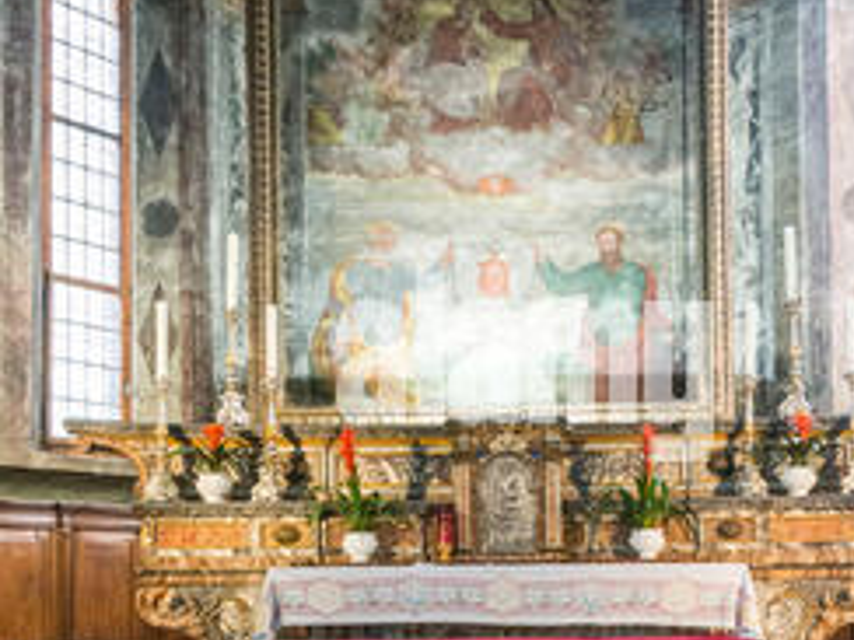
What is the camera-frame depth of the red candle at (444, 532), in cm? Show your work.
Opposite edges: (446, 508), (444, 562)
True size parallel to the image plane ≈ 27.4 cm
Size in pixels = √((446 − 444)² + (562 − 508)²) = 54 px
Focal length ≈ 1350 px
Depth = focal length × true size ÷ size in pixels = 1350 × 27.4 ÷ 54 = 685.0 cm
